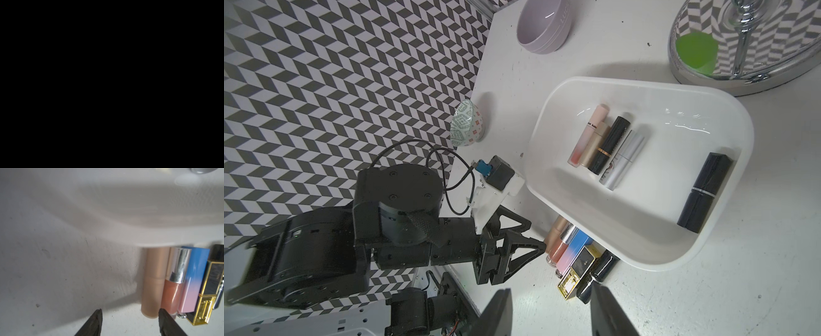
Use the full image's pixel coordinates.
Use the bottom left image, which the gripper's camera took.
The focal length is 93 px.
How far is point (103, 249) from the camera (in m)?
0.09
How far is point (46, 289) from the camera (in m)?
0.09
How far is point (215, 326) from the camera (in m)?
0.16
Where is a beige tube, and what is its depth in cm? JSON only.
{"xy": [153, 281], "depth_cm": 9.8}
